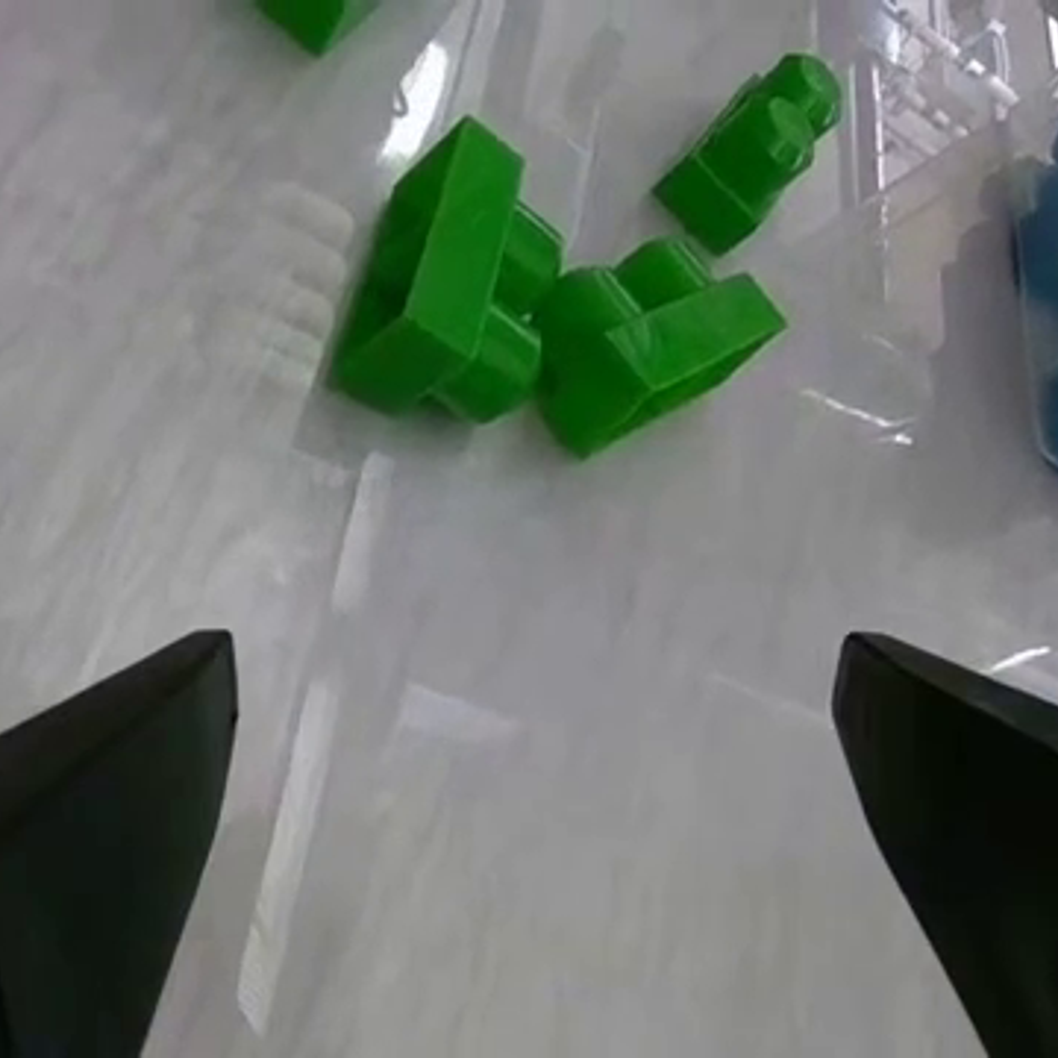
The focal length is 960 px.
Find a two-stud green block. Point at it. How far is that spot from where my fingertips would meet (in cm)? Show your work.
Where the fingertips would meet: pixel (533, 695), depth ≈ 10.9 cm
Two-stud green block: pixel (747, 160), depth ≈ 28.1 cm
Forward = object depth − fingertip depth = 28.1 − 10.9 = 17.2 cm
Right of the fingertips ≈ 8.0 cm
Down from the fingertips ≈ -12.9 cm
Total distance = √(forward² + right² + down²) = √(17.2² + 8.0² + (-12.9)²) = 22.9 cm
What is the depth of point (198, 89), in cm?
22.6
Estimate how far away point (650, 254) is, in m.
0.248
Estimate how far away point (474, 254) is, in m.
0.206
